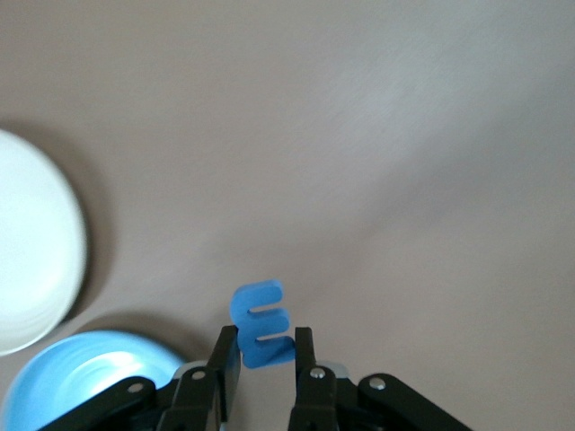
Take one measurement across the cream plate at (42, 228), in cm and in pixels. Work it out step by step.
Physical span ≈ 15.6 cm
Edge pixels: (43, 153), (43, 335)
Span in the image = 335 − 153 = 182 px
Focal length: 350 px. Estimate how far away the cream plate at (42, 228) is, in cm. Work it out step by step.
Depth = focal length × physical span / span in the image = 350 × 15.6 / 182 = 30.0 cm
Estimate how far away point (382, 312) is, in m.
0.28
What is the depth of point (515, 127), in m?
0.26
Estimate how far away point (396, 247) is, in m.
0.28
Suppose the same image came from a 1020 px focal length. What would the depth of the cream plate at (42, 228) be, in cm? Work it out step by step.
Depth = focal length × physical span / span in the image = 1020 × 15.6 / 182 = 87.4 cm
